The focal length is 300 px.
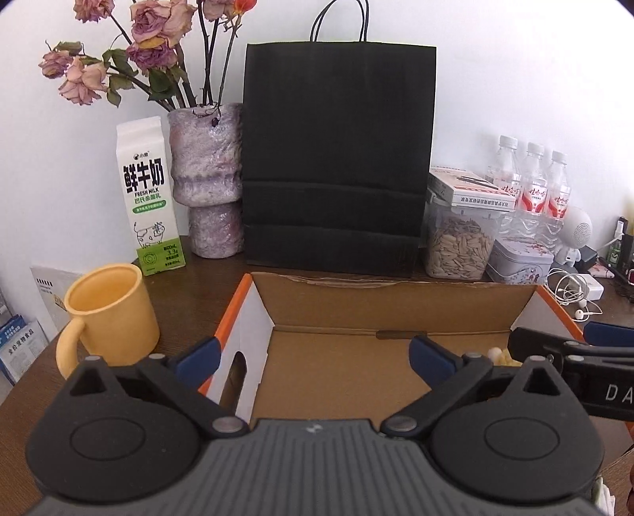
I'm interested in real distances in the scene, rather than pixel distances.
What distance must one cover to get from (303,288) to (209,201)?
211mm

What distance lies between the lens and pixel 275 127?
35.9 cm

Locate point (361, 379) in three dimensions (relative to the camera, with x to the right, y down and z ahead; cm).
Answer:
(4.3, 10.6, 25.8)

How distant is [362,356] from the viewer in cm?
28.4

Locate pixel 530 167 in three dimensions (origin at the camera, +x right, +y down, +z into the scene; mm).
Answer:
(373, -170, 394)

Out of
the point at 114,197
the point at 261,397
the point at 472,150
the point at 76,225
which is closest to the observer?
the point at 261,397

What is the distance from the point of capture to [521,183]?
402mm

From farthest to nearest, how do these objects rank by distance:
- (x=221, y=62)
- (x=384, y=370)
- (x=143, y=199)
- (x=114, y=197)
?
(x=114, y=197)
(x=221, y=62)
(x=143, y=199)
(x=384, y=370)

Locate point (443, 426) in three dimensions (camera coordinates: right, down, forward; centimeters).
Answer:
(2.9, 3.6, 5.5)

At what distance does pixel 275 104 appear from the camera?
345mm

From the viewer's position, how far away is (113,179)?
53.1 centimetres

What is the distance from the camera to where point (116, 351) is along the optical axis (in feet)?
0.777

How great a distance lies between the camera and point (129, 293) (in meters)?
0.237

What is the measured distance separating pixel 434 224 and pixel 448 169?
0.343 feet

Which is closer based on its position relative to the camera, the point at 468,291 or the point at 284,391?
the point at 284,391

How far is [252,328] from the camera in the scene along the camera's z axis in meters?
0.262

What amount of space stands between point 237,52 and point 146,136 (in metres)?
0.214

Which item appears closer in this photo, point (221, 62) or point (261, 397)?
point (261, 397)

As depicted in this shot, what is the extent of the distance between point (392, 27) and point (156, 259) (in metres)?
0.526

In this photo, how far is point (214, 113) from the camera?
1.136 feet

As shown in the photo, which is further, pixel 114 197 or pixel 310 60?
pixel 114 197

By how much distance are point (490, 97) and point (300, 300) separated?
1.489 feet

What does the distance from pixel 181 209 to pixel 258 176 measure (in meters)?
0.166
